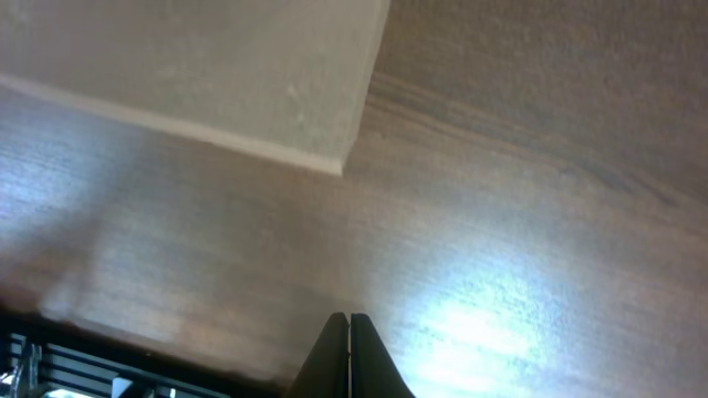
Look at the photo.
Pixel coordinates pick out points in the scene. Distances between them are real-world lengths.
est. distance the spot at pixel [425, 269] to the spot at pixel [204, 41]: 262 mm
z offset the spot at pixel [165, 275] from the spot at pixel [298, 29]: 187 mm
the spot at pixel [447, 321] distance from viewpoint: 356 mm
